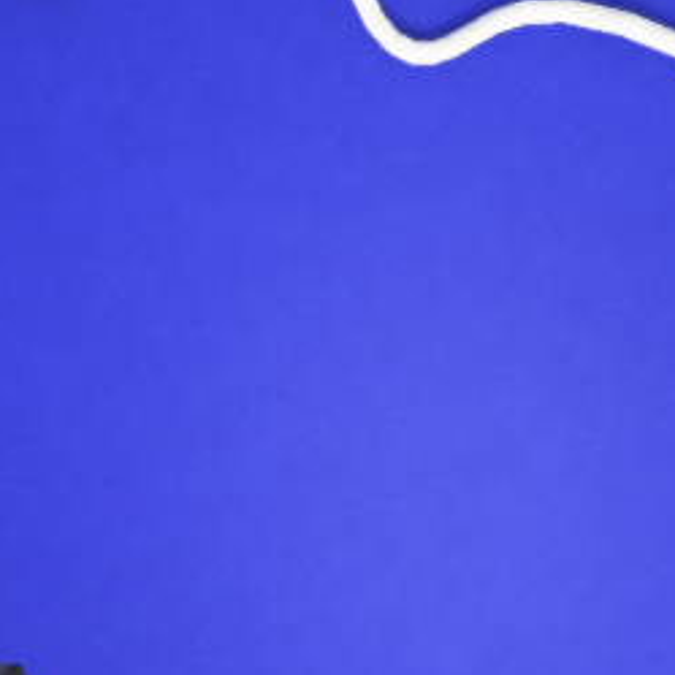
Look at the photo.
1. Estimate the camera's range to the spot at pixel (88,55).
It's 7.5 inches away.
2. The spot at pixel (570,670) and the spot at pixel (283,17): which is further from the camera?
The farther one is the spot at pixel (570,670).
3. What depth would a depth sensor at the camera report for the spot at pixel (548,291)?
Close to 8.2 inches.
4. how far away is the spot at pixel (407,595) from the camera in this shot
It's about 10.5 inches away.
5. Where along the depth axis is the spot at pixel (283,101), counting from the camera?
7.5 inches or so.
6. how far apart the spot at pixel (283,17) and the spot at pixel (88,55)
That's roughly 1.9 inches.
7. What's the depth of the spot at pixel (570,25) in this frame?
Looks like 7.0 inches.
